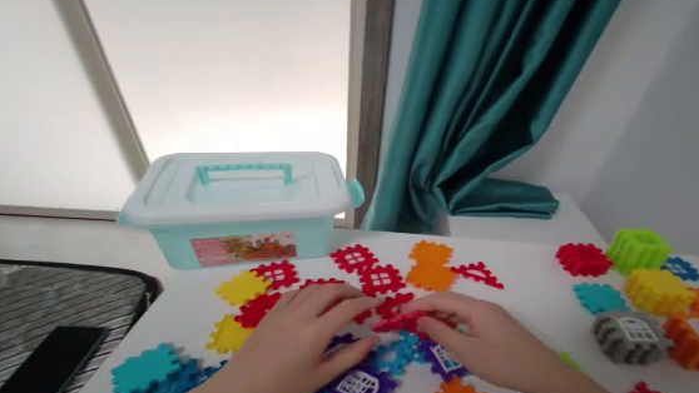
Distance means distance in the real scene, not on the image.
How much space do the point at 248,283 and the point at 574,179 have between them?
1044 millimetres

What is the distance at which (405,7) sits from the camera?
2.854ft

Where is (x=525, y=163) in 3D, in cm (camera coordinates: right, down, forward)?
(52.3, -12.8, 112.1)

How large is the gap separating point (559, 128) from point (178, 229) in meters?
1.01

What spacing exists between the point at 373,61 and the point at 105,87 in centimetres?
80.3

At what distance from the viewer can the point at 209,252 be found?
48.9cm

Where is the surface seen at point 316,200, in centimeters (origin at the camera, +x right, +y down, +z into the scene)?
(-3.9, 0.7, 47.8)

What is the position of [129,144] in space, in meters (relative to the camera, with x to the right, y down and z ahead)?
(-0.711, -0.229, 1.321)

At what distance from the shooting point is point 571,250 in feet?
1.67

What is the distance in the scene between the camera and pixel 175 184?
47.5 cm

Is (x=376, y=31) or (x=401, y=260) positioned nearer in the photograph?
(x=401, y=260)

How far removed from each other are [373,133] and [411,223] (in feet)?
1.45

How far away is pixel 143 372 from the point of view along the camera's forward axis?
37.7cm

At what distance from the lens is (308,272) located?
505mm

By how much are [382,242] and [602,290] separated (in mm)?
289

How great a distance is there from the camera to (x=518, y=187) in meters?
1.12

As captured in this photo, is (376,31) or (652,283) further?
(376,31)

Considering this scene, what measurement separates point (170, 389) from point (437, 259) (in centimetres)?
33.5

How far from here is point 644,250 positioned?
1.561ft

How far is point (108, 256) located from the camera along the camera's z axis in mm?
1381
